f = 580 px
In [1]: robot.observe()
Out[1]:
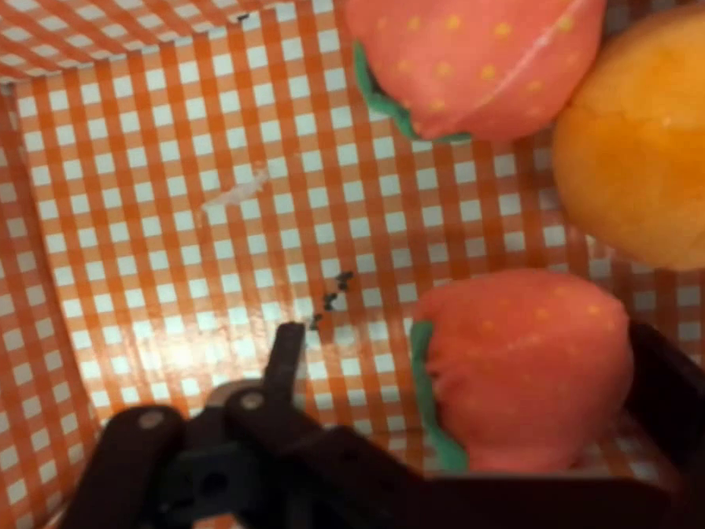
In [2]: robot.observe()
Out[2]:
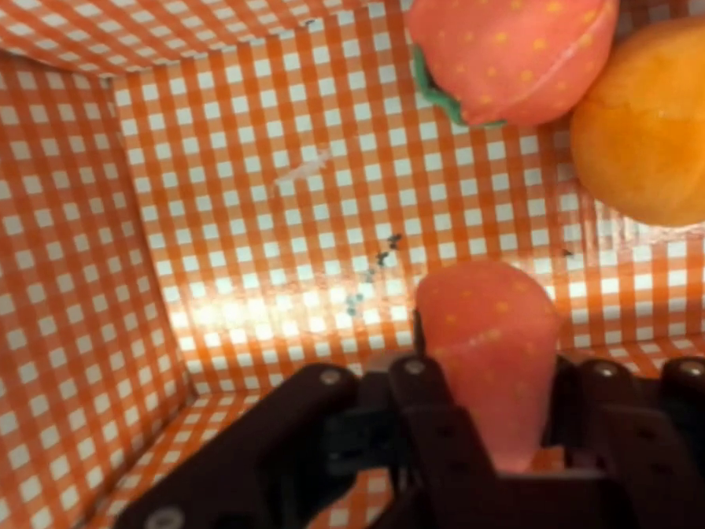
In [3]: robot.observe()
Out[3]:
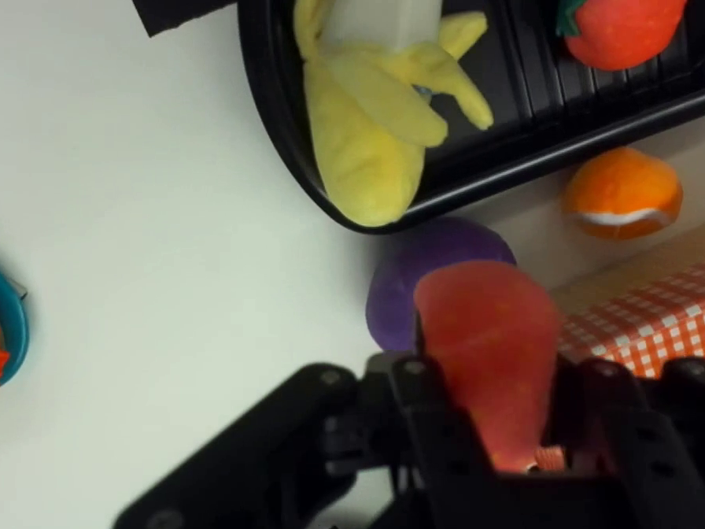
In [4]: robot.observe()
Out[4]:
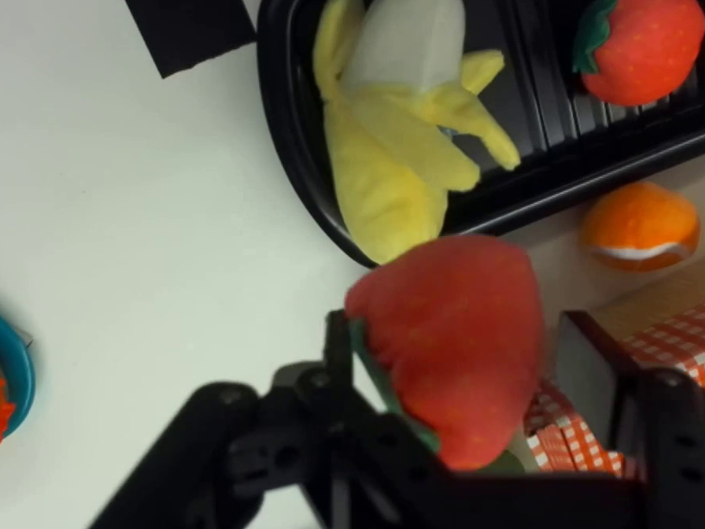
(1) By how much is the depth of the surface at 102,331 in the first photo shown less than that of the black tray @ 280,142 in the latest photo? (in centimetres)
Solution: 5.7 cm
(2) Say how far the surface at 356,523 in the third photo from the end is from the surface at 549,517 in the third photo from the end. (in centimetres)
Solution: approximately 12.5 cm
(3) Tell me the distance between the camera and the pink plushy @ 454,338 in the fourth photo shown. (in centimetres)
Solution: approximately 15.5 cm
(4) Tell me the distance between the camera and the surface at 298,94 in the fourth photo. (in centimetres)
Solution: approximately 26.0 cm
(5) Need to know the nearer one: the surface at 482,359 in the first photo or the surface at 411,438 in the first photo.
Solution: the surface at 482,359 in the first photo
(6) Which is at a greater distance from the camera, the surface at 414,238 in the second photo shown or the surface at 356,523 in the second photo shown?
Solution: the surface at 414,238 in the second photo shown
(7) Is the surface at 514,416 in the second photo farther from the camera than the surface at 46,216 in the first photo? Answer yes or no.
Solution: no
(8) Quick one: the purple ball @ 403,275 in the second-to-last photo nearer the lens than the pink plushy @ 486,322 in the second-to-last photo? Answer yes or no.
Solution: no
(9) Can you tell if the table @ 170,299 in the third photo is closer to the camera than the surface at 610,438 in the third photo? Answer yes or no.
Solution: no
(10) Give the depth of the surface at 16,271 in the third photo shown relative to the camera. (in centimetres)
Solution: approximately 31.9 cm
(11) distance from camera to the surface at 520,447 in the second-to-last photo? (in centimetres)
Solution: approximately 13.1 cm
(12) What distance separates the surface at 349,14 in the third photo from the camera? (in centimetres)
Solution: approximately 25.0 cm
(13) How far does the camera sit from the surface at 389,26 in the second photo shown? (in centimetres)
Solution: approximately 21.4 cm
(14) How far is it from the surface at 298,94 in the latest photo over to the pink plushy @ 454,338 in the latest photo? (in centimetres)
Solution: approximately 15.2 cm
